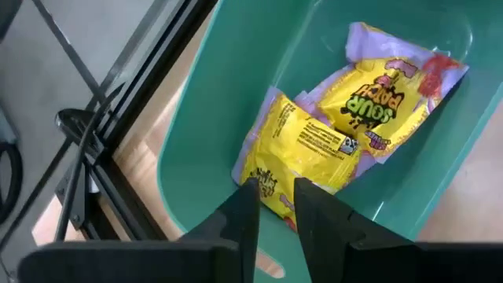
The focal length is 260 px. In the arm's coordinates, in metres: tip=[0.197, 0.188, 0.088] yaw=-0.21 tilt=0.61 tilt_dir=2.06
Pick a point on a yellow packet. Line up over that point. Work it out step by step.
Yellow packet: at (294, 148)
Where the gripper would land: (317, 180)
Offset right in the image ≈ -0.008 m
Offset up in the image ≈ 0.022 m
Image right, in the arm's axes = (cos(yaw), sin(yaw)) = (cos(-0.21), sin(-0.21)) = (0.978, -0.208)
Image up, in the arm's axes = (-sin(yaw), cos(yaw)) = (0.208, 0.978)
Move = offset right × image right + offset up × image up = -0.008 × (0.978, -0.208) + 0.022 × (0.208, 0.978) = (-0.003, 0.023) m
Target = tip + move = (0.197, 0.188) + (-0.003, 0.023) = (0.194, 0.211) m
Distance to move = √((-0.003)² + 0.023²) = 0.023 m
Lined up before the move (within 0.02 m)? 0.023 ≥ 0.02, so no
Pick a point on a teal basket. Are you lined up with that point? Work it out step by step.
Teal basket: at (275, 42)
Where the gripper would land: (317, 180)
Offset right in the image ≈ -0.022 m
Offset up in the image ≈ 0.103 m
Image right, in the arm's axes = (cos(yaw), sin(yaw)) = (cos(-0.21), sin(-0.21)) = (0.978, -0.208)
Image up, in the arm's axes = (-sin(yaw), cos(yaw)) = (0.208, 0.978)
Move = offset right × image right + offset up × image up = -0.022 × (0.978, -0.208) + 0.103 × (0.208, 0.978) = (0.000, 0.105) m
Target = tip + move = (0.197, 0.188) + (0.000, 0.105) = (0.197, 0.293) m
Distance to move = √(0.000² + 0.105²) = 0.105 m
Lined up (within 0.02 m)? 0.105 ≥ 0.02, so no
